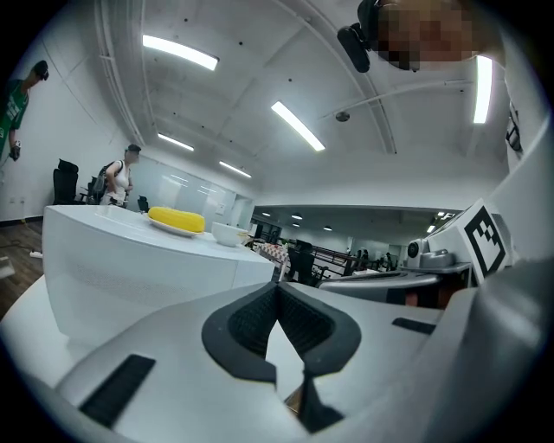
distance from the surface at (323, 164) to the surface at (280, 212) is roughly 9.4 feet
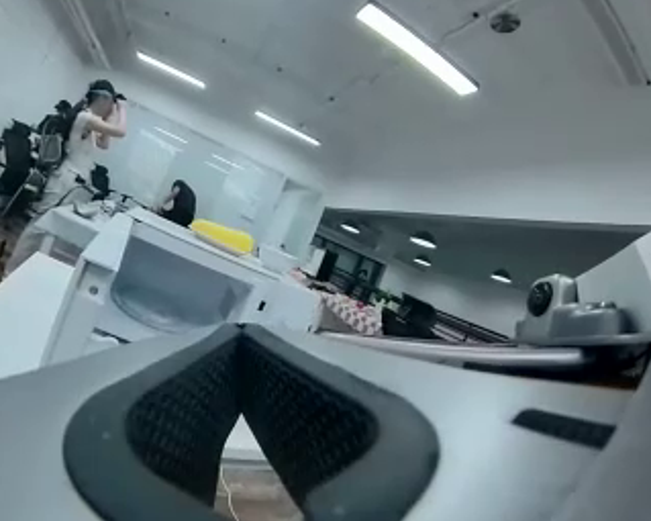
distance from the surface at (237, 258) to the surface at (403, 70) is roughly 13.3 feet
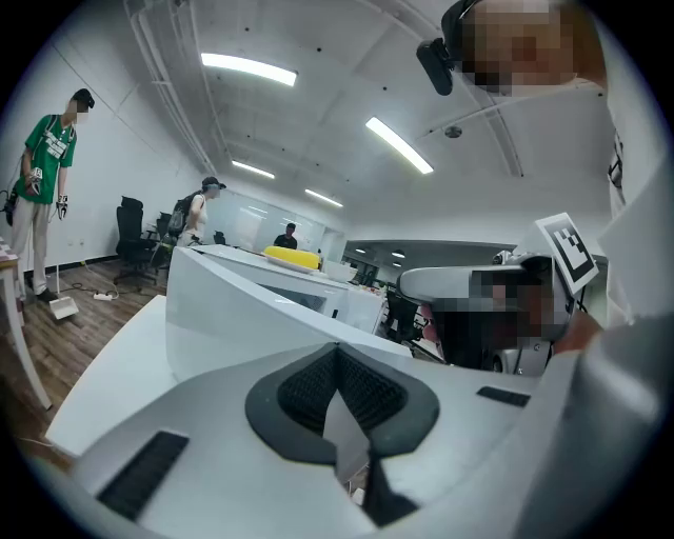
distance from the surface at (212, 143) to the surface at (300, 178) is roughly 10.1 feet
